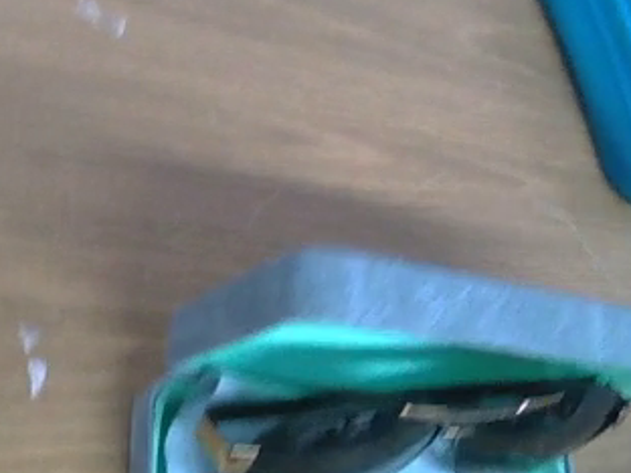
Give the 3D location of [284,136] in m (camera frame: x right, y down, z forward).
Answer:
(-0.012, -0.036, 0.288)

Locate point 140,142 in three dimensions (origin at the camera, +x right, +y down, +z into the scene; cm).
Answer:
(-5.6, -3.0, 25.0)

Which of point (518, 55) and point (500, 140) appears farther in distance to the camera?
point (518, 55)

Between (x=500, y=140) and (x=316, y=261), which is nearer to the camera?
(x=316, y=261)

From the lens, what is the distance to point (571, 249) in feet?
1.20

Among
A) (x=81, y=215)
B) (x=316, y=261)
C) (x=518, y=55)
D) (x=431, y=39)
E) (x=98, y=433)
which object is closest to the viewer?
(x=316, y=261)

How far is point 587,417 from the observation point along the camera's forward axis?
0.804 feet

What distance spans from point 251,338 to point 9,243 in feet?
0.28

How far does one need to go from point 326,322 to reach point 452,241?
0.554ft

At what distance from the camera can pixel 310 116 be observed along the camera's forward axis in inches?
11.78

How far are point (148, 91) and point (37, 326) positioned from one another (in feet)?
0.30

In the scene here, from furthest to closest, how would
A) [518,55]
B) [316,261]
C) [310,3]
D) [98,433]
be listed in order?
[518,55], [310,3], [98,433], [316,261]

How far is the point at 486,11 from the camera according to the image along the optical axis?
393mm

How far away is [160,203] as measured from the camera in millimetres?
247

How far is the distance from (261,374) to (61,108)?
10.4 centimetres

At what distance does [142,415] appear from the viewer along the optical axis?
0.682 feet

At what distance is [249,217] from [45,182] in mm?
70

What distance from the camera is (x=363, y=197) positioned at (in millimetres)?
300

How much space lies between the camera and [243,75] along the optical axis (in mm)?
287

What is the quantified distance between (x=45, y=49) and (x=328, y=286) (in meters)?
0.14

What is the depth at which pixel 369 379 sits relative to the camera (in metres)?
0.22

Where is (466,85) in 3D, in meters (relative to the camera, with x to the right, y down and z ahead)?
(0.064, -0.066, 0.363)
